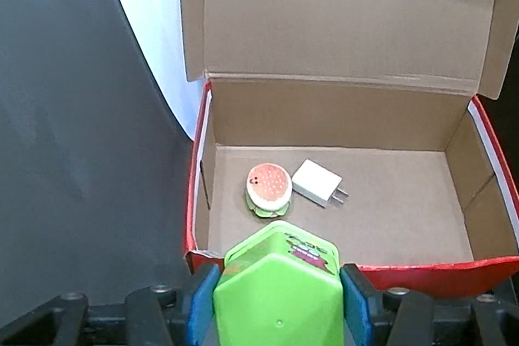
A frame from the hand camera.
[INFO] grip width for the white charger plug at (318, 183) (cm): 5
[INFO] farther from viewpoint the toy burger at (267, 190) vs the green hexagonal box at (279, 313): toy burger
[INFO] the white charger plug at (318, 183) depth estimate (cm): 42
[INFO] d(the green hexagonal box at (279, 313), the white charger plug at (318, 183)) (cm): 30
